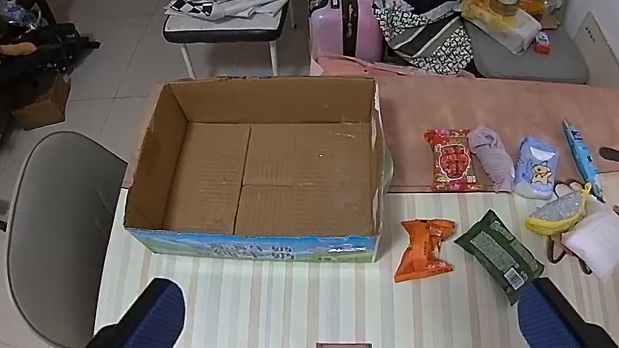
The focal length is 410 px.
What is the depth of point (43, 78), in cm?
148.6
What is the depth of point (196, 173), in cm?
64.9
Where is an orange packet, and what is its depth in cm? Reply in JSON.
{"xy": [423, 248], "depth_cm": 60.2}
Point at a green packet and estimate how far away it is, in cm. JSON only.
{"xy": [502, 254], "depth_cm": 59.2}
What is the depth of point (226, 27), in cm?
116.9
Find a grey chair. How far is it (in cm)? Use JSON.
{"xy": [57, 234], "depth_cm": 51.3}
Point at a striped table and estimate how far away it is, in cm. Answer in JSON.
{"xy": [281, 320], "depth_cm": 55.2}
